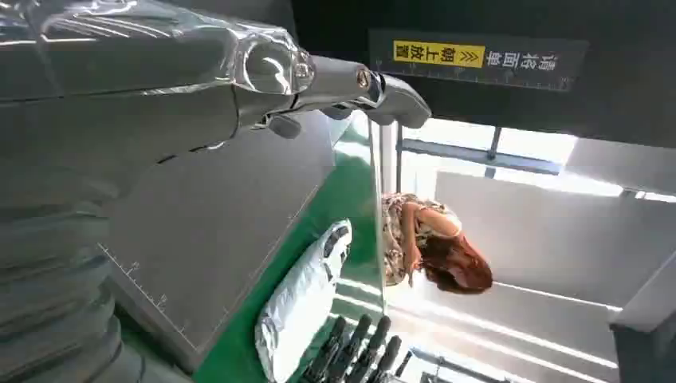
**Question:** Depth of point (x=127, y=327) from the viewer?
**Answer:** 25.7 cm

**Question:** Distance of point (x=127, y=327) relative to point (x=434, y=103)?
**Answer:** 35.0 cm

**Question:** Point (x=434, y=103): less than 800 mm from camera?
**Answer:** yes

